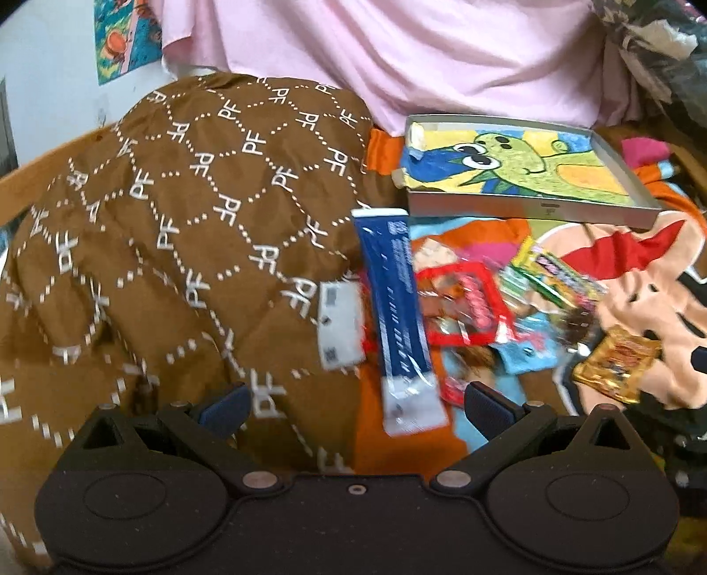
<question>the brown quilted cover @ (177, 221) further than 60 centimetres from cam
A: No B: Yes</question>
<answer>A</answer>
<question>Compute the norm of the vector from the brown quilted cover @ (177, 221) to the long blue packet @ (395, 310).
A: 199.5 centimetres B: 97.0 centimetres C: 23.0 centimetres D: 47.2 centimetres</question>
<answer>C</answer>
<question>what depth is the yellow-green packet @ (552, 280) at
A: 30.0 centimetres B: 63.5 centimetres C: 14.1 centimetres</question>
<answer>A</answer>
